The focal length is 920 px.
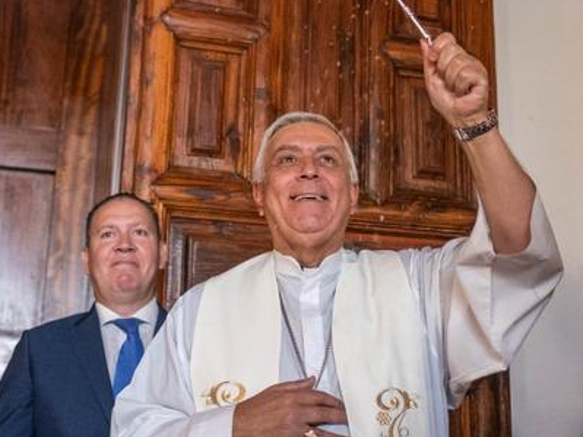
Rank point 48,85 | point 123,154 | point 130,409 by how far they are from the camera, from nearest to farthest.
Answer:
point 130,409
point 123,154
point 48,85

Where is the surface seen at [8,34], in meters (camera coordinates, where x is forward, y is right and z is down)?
(3.70, -1.12, -0.73)

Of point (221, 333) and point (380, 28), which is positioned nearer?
point (221, 333)

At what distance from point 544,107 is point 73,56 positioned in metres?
1.92

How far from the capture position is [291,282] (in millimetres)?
2128

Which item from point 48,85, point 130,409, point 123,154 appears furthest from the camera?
point 48,85

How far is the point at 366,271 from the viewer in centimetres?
207

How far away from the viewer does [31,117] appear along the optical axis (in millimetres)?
3645

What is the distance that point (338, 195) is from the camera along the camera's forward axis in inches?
81.6

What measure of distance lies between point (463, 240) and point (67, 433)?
1.10 m

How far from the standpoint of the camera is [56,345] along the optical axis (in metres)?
2.39

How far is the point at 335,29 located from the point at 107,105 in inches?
36.5

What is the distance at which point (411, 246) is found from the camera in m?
3.13

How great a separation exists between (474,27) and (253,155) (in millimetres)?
1003

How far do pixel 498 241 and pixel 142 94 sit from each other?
1.63 metres

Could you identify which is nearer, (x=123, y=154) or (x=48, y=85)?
(x=123, y=154)

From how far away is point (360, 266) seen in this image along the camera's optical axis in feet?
6.82

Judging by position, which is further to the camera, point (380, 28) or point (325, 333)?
point (380, 28)

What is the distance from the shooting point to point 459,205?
320 centimetres

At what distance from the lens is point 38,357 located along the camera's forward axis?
236cm

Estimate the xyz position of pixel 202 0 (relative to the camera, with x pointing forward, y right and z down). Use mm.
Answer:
(3179, -303, -743)

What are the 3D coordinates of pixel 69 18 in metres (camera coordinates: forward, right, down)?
(3.77, -0.89, -0.81)

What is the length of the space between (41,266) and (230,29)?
3.83 feet
